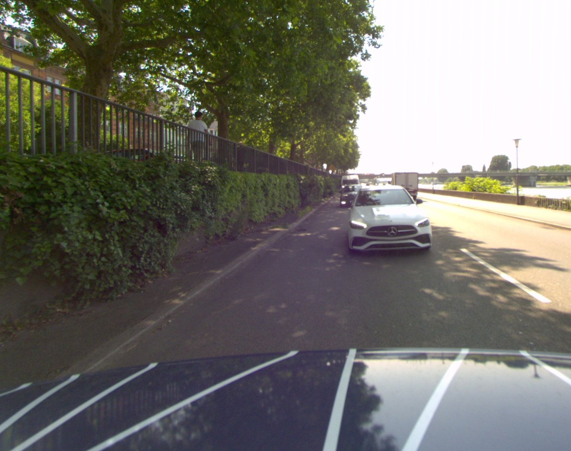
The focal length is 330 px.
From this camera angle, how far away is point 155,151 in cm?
661

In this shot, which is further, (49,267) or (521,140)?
(521,140)

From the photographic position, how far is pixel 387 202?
368 inches

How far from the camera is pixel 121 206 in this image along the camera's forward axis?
483 cm

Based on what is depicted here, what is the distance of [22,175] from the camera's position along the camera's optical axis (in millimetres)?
4068

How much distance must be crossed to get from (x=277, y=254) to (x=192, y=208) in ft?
9.08

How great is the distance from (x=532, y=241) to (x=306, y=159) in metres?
48.7

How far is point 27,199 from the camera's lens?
3963 mm

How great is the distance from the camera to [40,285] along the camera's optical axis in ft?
13.6

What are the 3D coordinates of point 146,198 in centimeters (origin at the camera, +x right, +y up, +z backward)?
(-195, 43, -535)

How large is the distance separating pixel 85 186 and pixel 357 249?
4903 millimetres

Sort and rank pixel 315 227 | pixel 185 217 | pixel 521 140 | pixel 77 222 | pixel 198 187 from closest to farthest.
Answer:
pixel 77 222
pixel 185 217
pixel 198 187
pixel 315 227
pixel 521 140

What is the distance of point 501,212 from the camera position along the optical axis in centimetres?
1524

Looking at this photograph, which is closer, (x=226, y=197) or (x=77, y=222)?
(x=77, y=222)

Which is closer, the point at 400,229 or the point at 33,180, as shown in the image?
the point at 33,180

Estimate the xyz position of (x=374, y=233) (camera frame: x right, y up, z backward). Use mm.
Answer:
(1963, -173, -7047)

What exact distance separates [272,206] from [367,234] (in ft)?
25.6

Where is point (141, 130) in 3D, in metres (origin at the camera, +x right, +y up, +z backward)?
(-2.38, 1.65, -6.16)

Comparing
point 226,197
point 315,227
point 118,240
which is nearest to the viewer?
point 118,240

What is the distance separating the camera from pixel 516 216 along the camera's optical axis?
43.3 ft

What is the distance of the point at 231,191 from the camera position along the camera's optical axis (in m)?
9.46

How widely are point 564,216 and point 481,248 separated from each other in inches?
345

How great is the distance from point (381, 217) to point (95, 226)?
5262 mm
